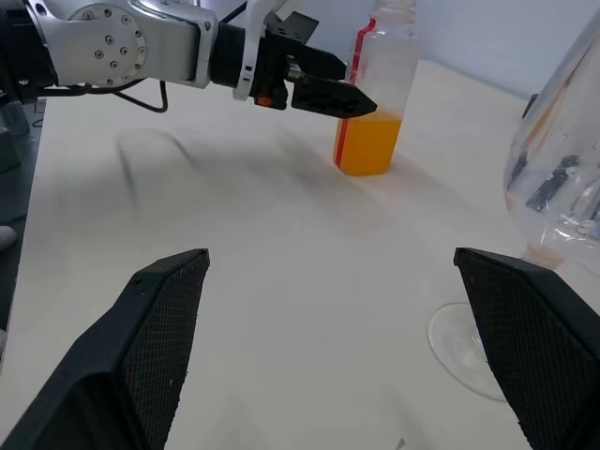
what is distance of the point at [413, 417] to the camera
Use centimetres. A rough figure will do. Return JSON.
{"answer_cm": 18}
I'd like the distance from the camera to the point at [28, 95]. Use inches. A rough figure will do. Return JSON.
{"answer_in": 10}
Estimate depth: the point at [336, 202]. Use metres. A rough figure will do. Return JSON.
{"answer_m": 0.33}
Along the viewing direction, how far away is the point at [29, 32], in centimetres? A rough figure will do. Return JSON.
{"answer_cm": 25}
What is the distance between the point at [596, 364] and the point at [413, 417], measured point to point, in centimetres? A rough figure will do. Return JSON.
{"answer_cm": 14}
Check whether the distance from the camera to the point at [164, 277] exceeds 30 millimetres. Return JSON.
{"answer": true}
